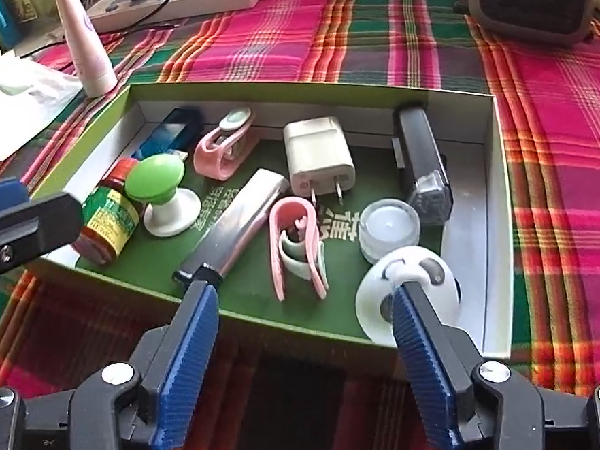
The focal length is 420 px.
For the white charger to end up at the pink clip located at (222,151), does it shift right or left?
Left.

Quick check: is the pink clip too wide for fingers that open to 0.045 m? Yes or no?
No.

I need to know whether the white charger is narrow enough for fingers that open to 0.014 m. Is it? Yes or no?
No.

